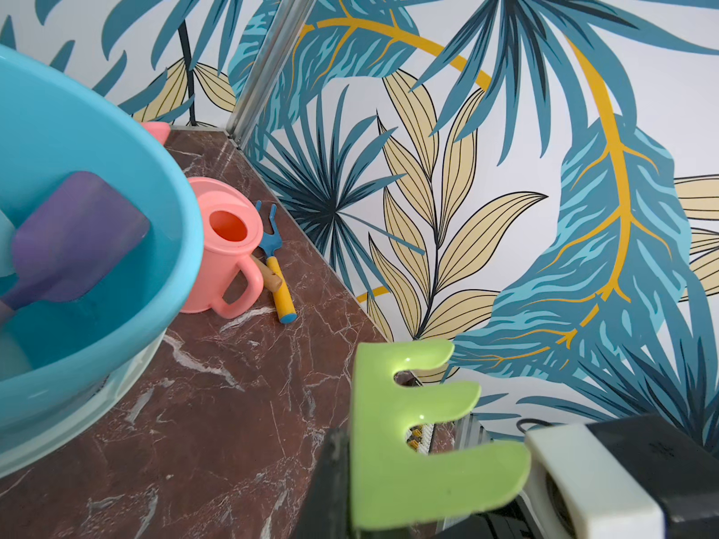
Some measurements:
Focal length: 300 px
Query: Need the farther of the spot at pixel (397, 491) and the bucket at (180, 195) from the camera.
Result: The bucket at (180, 195).
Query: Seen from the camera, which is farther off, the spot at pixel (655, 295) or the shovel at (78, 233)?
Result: The spot at pixel (655, 295).
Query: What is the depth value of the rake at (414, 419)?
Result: 3.9 inches.
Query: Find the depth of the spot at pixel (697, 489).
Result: 3.3 inches.
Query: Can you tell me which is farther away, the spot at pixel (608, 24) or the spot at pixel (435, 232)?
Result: The spot at pixel (435, 232).
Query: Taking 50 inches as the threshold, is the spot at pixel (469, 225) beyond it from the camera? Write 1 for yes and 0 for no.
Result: 0
